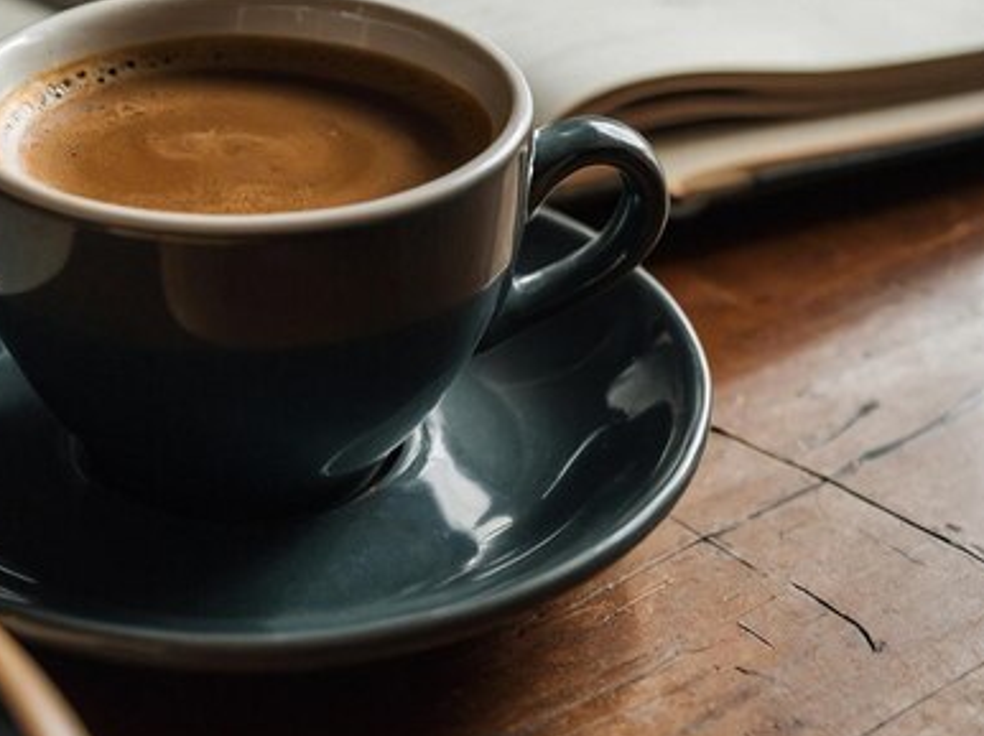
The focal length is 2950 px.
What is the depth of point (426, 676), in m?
0.433
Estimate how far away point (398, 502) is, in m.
0.458
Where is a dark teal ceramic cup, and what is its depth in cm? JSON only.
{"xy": [271, 291], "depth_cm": 42.1}
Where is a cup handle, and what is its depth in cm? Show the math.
Pixel: (610, 238)
Edge pixels: (490, 347), (630, 128)
Apparent size = √((630 - 490)² + (347 - 128)²) = 260 px
Physical size ≈ 4.1 cm
Depth = focal length · physical size / apparent size = 2950 · 4.1 / 260 = 46.5 cm
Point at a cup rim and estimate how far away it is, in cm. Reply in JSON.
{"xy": [210, 222], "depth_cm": 41.7}
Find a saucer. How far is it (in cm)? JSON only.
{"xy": [286, 579], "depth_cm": 43.9}
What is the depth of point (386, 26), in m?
0.481
